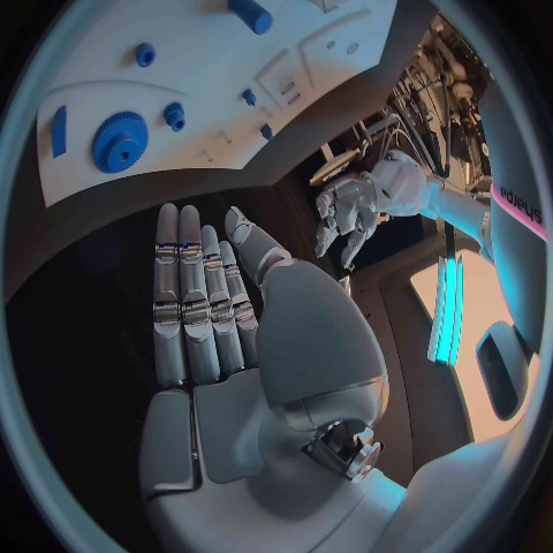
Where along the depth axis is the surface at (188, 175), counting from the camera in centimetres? The camera is 24.2 cm from the surface at (188, 175).
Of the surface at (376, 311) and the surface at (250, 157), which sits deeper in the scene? the surface at (376, 311)
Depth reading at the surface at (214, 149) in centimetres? Looks like 22.3 cm.
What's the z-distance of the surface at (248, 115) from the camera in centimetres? 19.4 cm.
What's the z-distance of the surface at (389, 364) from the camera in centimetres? I'd say 116.3 cm.
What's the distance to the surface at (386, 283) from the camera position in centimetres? Approximately 201.0 cm.
